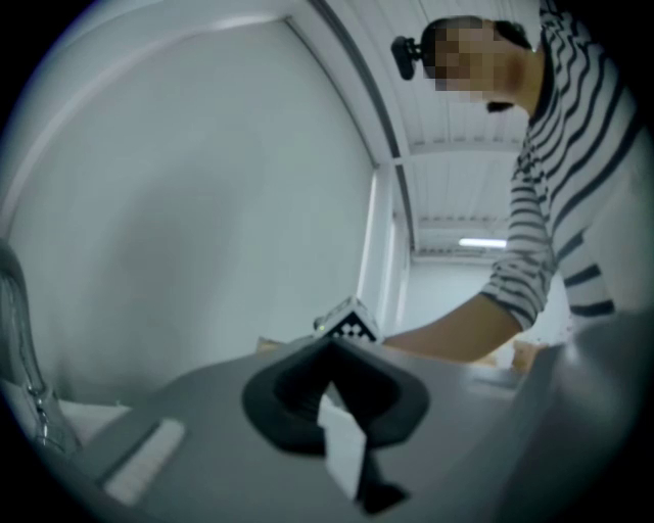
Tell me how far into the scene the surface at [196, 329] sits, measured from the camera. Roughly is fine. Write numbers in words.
One foot.

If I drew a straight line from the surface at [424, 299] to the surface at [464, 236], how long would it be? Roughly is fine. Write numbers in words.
Six feet.

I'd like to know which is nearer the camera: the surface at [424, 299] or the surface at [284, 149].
The surface at [284, 149].

